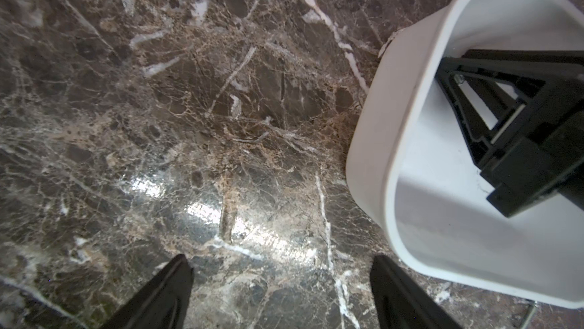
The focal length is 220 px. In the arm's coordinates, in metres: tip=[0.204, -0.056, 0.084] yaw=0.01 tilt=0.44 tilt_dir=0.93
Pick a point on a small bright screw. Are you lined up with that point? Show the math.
Small bright screw: pixel (526, 318)
Going straight down, the gripper lands at: (253, 199)
Error right in the image ≈ 0.326 m
Error up in the image ≈ -0.171 m
Image right, in the arm's axes = (cos(yaw), sin(yaw)) = (cos(0.01), sin(0.01)) = (1.000, 0.010)
Image up, in the arm's axes = (-sin(yaw), cos(yaw)) = (-0.010, 1.000)
Move = error right * image right + error up * image up = 0.326 * (1.000, 0.010) + (-0.171) * (-0.010, 1.000) = (0.328, -0.168) m
Target = tip + move = (0.204, -0.056) + (0.328, -0.168) = (0.532, -0.224) m
Length of the move = sqrt(0.328^2 + (-0.168)^2) = 0.369 m
Lined up (within 0.02 m)? 0.369 >= 0.02, so no
